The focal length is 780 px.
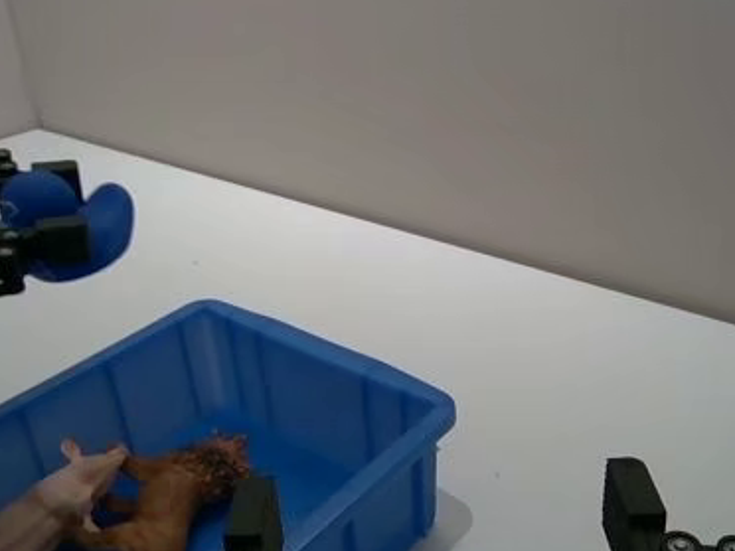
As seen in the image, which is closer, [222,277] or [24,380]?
[24,380]

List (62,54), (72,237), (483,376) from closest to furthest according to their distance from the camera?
(72,237) → (483,376) → (62,54)

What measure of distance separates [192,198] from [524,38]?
14.37 inches

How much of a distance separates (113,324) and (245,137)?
0.867 ft

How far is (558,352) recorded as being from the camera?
0.505 m

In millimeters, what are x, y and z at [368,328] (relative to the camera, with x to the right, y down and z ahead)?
(1, 38, 547)

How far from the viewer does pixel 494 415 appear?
0.454 meters

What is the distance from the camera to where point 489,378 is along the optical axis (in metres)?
0.487

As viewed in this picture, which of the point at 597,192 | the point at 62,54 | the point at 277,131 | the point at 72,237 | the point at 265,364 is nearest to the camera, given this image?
the point at 72,237

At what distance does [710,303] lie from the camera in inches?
20.96

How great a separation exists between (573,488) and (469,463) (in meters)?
0.058

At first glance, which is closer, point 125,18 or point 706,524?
point 706,524

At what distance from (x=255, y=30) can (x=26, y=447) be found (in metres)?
0.443

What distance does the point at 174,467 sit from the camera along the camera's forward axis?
0.384 metres

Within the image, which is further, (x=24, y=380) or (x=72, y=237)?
(x=24, y=380)

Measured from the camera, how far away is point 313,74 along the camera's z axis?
67.8 cm

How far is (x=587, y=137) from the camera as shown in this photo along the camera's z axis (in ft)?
1.782

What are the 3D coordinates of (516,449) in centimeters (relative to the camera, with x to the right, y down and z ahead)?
(8.3, 9.7, 42.8)

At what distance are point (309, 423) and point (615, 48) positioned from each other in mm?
313

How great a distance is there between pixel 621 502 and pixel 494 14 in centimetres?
46.3

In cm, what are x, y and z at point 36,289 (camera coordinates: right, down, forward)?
(-25.8, 1.1, 62.5)

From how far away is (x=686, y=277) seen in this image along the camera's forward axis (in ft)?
1.761

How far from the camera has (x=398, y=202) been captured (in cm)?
67.9
